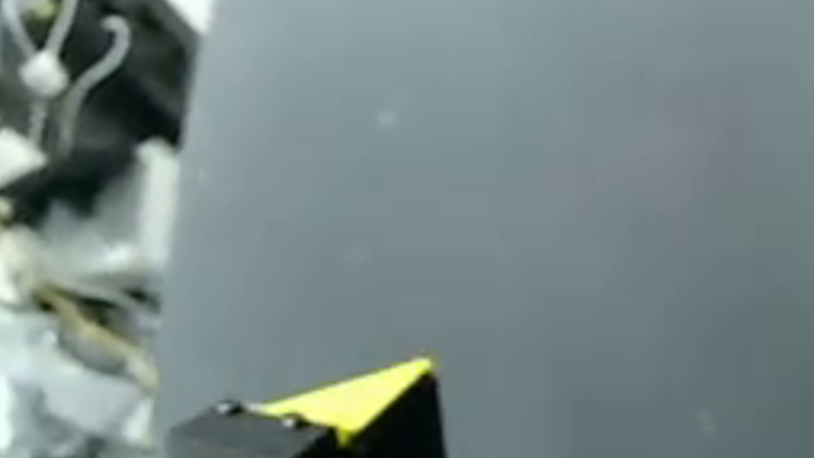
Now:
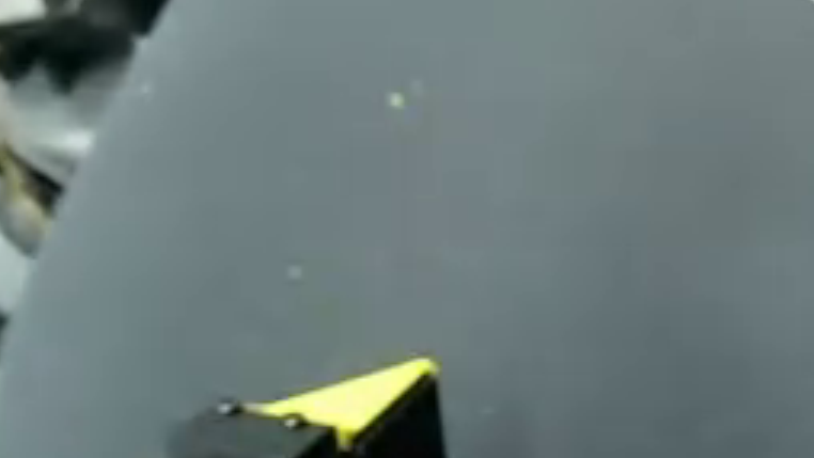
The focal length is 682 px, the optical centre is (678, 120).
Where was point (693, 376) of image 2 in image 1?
[631, 230]
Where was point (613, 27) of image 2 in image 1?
[521, 12]
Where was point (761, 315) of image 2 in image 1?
[666, 178]
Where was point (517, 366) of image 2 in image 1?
[516, 258]
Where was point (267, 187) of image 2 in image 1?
[316, 203]
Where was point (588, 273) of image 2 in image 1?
[545, 184]
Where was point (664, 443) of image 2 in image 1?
[622, 279]
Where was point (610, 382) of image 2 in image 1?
[578, 250]
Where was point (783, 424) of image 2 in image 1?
[698, 245]
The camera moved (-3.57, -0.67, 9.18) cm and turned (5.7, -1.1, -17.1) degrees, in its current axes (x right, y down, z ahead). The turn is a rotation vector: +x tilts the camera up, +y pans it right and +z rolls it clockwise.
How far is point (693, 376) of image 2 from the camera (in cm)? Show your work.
Same point in image 1: (631, 230)
Lens distortion: too large to triangulate
Depth: about 18.5 cm
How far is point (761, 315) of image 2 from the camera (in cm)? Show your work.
Same point in image 1: (666, 178)
Lens distortion: small
Corrected for the turn = (666, 178) rotated by (-5.7, 1.1, 17.1) degrees = (652, 242)
Disparity in x = 652 - 761 = -109 px
Pixels from centre = 652 - 678 = -26 px
Depth = (focal length * move right - pixels from centre * move ahead) / disparity = (682 * (-3.57) - (-26) * 9.18) / (-109) = (-2434.74 - (-238.68)) / (-109) = -2196.06 / (-109) = 20.1 cm
